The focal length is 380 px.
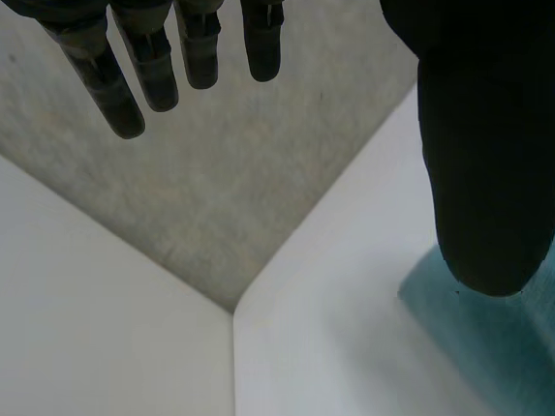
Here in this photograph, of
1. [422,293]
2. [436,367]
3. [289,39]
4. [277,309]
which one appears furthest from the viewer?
[289,39]

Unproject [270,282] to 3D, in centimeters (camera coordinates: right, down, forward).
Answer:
(-1.0, 10.9, 55.4)

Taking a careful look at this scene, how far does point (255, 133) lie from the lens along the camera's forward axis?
1.909ft

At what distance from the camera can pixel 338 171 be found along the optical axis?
0.61 m

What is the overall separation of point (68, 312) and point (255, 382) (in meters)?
0.20

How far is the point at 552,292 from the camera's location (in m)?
0.19

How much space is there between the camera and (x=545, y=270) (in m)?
0.20

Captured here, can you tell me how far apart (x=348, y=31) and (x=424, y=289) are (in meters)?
0.44

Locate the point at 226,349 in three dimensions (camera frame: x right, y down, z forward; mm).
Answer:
(-68, 188, 498)

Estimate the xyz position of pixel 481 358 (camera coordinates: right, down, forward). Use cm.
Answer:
(10.7, 7.9, 19.7)

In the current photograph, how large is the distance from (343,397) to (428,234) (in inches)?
5.58

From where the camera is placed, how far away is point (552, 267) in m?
0.20

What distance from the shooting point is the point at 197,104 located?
563 mm

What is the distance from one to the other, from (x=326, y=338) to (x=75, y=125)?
1.523 feet

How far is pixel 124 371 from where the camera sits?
339mm

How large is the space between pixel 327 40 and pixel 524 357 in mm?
505

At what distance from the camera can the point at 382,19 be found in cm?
57.2

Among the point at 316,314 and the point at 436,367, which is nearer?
the point at 436,367

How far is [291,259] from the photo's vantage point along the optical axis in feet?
1.77

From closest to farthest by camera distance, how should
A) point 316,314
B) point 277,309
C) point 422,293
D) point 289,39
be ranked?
point 422,293 → point 316,314 → point 277,309 → point 289,39

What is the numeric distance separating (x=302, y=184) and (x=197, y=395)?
0.34 metres

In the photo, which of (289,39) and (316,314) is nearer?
(316,314)

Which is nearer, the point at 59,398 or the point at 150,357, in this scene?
the point at 59,398
